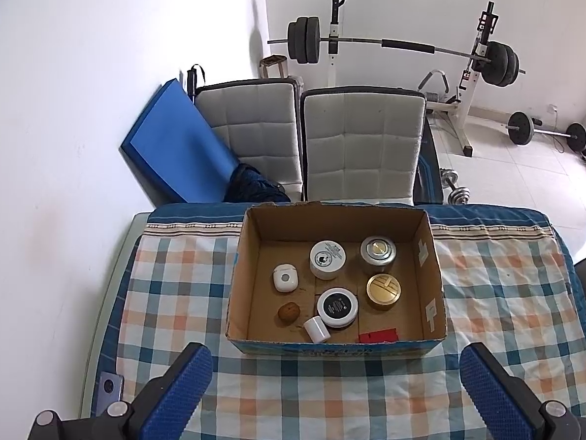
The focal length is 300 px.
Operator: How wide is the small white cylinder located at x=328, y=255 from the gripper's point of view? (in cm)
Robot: 6.6 cm.
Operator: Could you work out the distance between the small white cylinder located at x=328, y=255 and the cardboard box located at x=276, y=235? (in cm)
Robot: 12.2 cm.
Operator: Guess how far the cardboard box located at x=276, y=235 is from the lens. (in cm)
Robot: 61.1 cm.
